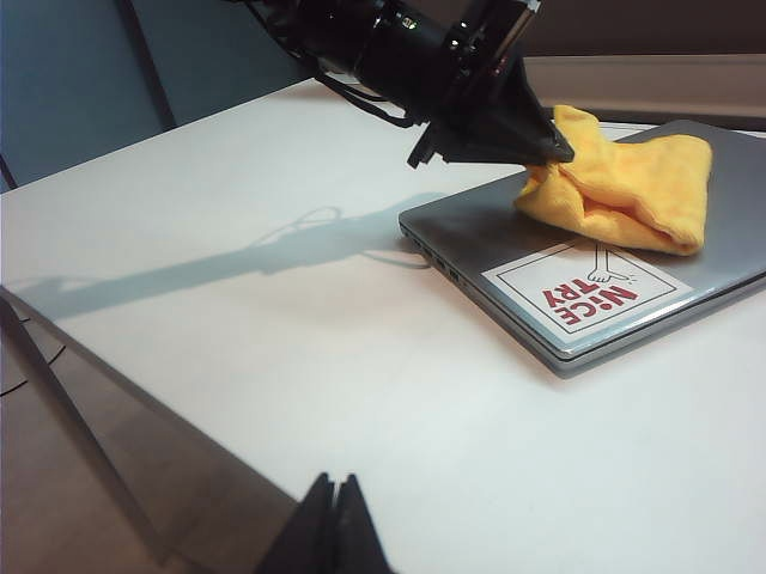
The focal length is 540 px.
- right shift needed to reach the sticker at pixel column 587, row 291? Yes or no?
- yes
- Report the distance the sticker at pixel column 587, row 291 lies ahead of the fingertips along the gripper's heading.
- about 23cm
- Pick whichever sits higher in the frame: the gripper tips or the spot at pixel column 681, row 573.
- the gripper tips
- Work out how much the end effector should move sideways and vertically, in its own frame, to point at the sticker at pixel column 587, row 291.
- 13cm right / 10cm down
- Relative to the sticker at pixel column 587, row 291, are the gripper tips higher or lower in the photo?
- lower
